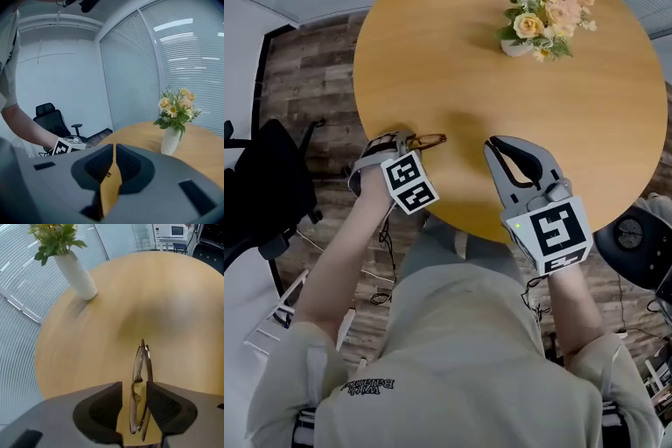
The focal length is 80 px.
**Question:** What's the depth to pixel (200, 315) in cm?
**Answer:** 11.0

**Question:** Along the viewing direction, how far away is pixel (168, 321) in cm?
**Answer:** 14.1

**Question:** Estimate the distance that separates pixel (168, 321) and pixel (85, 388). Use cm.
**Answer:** 22.1

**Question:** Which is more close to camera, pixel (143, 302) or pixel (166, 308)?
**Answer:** pixel (166, 308)

